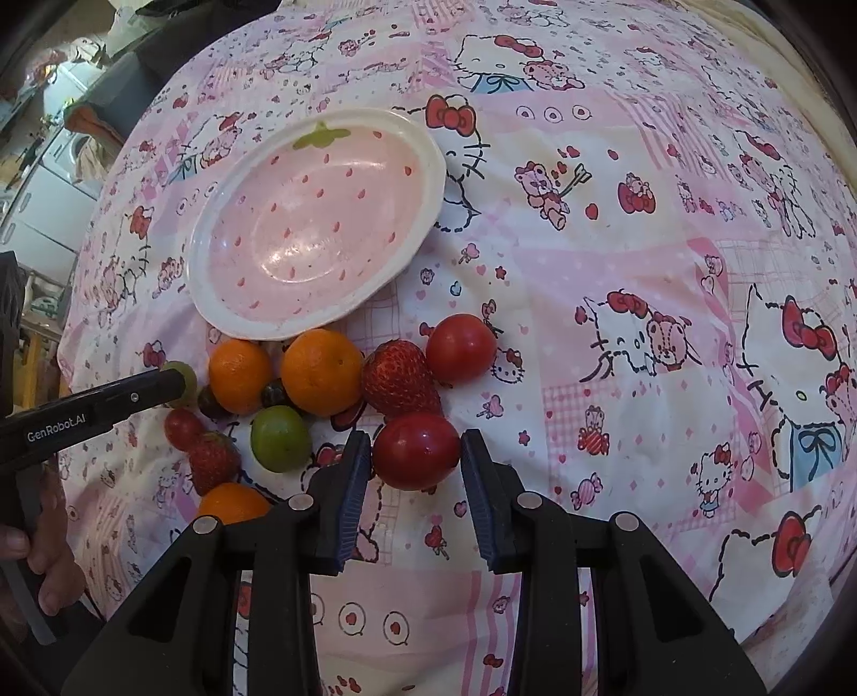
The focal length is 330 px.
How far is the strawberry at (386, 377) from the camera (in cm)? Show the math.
Physical size: about 3.1 cm
Opposite edges: (362, 379), (431, 376)
Apparent size = sqrt((431 - 362)^2 + (379 - 376)^2) = 69 px
Distance = focal length * physical size / apparent size = 330 * 3.1 / 69 = 14.8 cm
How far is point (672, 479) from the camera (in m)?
0.11
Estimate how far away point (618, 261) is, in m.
0.15
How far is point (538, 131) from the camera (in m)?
0.18
